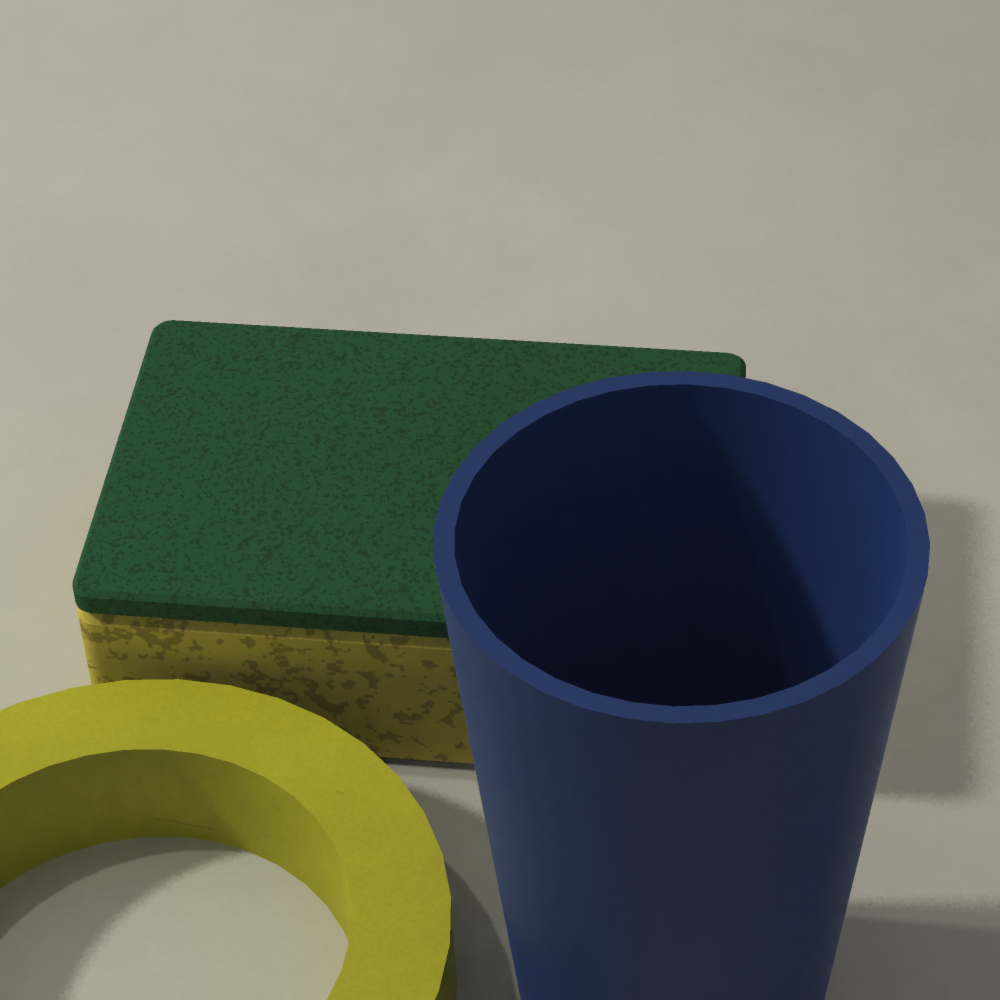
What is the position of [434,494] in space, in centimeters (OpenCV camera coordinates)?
(-1.2, -0.1, 51.7)

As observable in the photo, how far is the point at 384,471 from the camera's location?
0.522 m

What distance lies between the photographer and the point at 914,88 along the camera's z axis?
0.668 m

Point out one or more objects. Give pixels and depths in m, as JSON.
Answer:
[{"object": "cup", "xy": [678, 604], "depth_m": 0.453}]

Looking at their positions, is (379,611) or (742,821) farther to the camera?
(379,611)

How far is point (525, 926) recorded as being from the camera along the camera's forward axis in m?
0.439

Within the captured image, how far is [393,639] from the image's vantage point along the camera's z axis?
1.647 ft

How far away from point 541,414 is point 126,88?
0.934 ft

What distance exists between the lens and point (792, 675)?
452 millimetres

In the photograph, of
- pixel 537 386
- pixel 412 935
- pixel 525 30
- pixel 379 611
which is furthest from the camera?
pixel 525 30

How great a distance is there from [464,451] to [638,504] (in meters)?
0.091

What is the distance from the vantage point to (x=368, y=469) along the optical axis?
1.714 ft

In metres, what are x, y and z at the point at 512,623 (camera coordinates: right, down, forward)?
(0.002, 0.019, 0.437)

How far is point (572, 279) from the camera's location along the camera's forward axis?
0.622 meters

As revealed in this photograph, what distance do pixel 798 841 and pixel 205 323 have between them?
0.195m

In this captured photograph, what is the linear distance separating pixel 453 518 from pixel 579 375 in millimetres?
137

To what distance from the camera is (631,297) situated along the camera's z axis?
2.024ft
